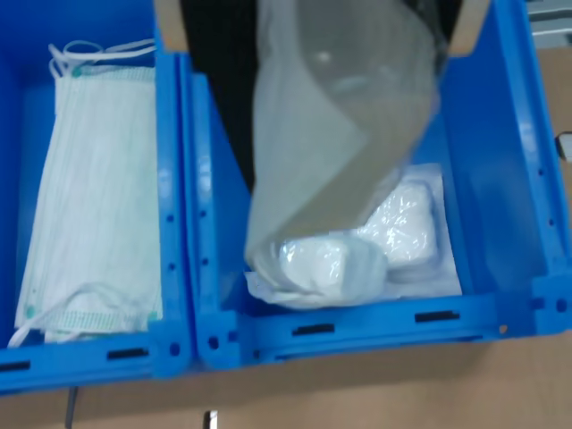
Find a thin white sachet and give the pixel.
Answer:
(336, 134)

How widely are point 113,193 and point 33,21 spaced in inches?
4.85

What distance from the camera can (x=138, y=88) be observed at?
1.215 ft

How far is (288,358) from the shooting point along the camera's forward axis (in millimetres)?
279

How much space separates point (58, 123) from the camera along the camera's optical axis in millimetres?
367

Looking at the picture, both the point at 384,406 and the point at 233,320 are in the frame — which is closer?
the point at 233,320

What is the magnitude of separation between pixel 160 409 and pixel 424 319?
6.29 inches

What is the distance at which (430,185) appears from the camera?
0.33 meters

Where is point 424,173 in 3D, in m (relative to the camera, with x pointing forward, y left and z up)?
(0.335, -0.082, 0.024)

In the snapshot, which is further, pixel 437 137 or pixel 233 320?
pixel 437 137

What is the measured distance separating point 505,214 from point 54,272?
0.26m

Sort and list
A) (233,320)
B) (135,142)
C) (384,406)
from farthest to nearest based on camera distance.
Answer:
(135,142)
(384,406)
(233,320)

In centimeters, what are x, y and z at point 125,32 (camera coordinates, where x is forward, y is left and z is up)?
(37.0, 10.8, 12.0)

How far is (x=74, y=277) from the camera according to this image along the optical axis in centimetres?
33.4

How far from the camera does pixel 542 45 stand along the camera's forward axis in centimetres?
41.5

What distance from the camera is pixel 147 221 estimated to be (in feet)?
1.11

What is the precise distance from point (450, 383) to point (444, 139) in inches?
5.77

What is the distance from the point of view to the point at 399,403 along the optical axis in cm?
30.6
